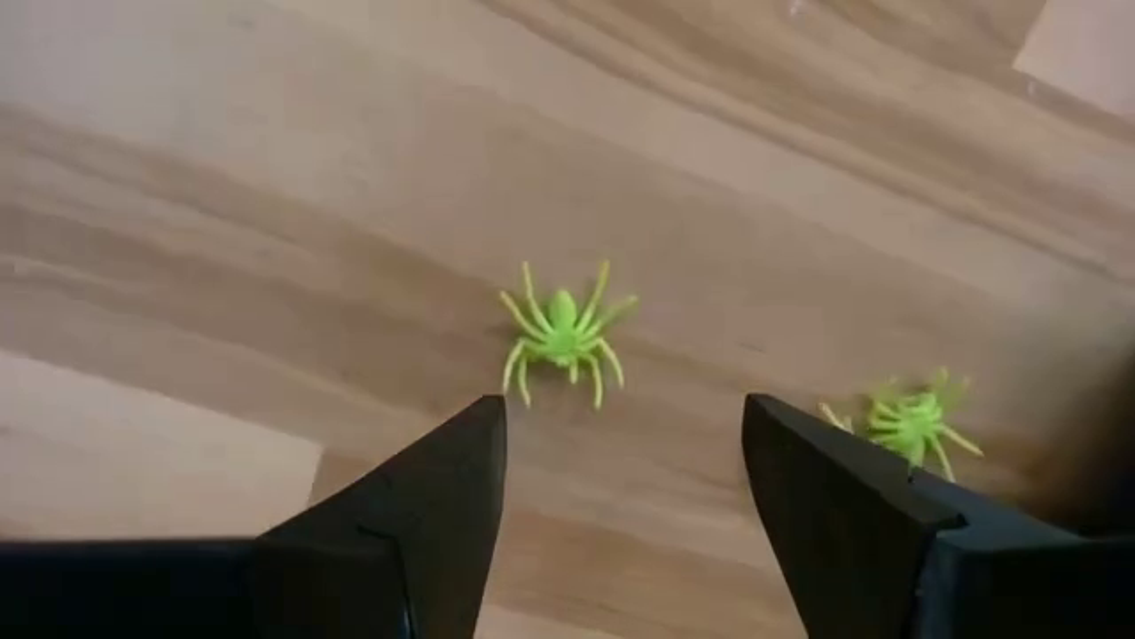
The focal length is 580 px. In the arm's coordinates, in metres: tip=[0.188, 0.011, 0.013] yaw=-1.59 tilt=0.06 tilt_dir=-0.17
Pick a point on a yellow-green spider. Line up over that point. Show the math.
Yellow-green spider: at (564, 329)
Spot straight below the gripper: (622, 364)
Offset right in the picture ≈ -0.013 m
Offset up in the picture ≈ 0.010 m
Picture right, in the arm's axes = (cos(yaw), sin(yaw)) = (cos(-1.59), sin(-1.59)) = (-0.019, -1.000)
Picture up, in the arm's axes = (-sin(yaw), cos(yaw)) = (1.000, -0.019)
Move = offset right × picture right + offset up × picture up = -0.013 × (-0.019, -1.000) + 0.010 × (1.000, -0.019) = (0.010, 0.013) m
New position = tip + move = (0.188, 0.011) + (0.010, 0.013) = (0.198, 0.024) m
Length of the move = √(0.010² + 0.013²) = 0.016 m
Lined up before moving (within 0.02 m)? 0.016 < 0.02, so yes
